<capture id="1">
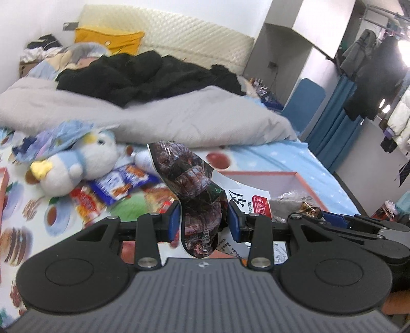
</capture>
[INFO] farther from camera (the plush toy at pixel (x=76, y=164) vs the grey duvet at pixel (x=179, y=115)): the grey duvet
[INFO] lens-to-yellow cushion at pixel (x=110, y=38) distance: 125.8 cm
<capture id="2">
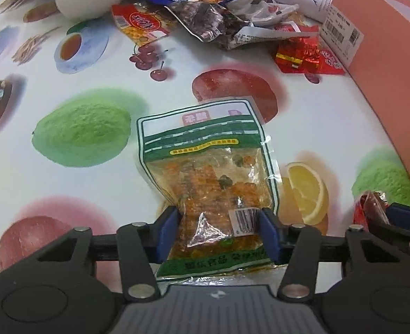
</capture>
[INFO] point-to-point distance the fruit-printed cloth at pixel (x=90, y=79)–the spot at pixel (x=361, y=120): 29.5 cm
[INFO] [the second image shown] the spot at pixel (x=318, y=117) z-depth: 24.5 cm
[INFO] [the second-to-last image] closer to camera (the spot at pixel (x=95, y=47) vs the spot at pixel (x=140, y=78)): the spot at pixel (x=140, y=78)
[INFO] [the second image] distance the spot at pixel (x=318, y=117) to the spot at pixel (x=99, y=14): 29.9 cm
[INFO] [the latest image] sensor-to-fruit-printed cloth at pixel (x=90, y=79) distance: 23.7 cm
